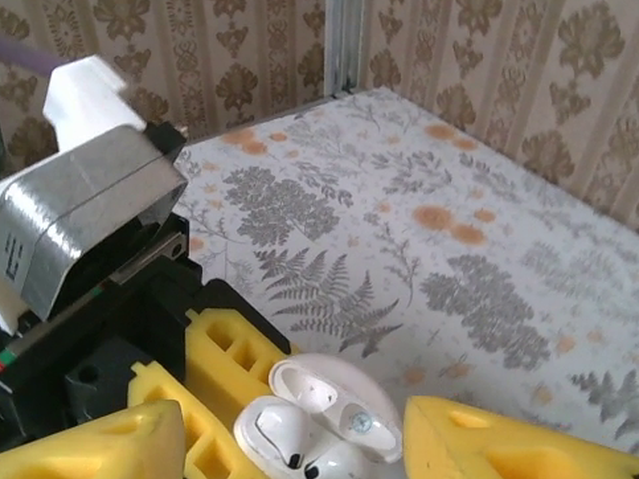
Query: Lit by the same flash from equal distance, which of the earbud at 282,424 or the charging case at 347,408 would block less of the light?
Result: The earbud.
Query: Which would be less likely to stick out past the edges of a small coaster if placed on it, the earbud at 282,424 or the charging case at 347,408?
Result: The earbud.
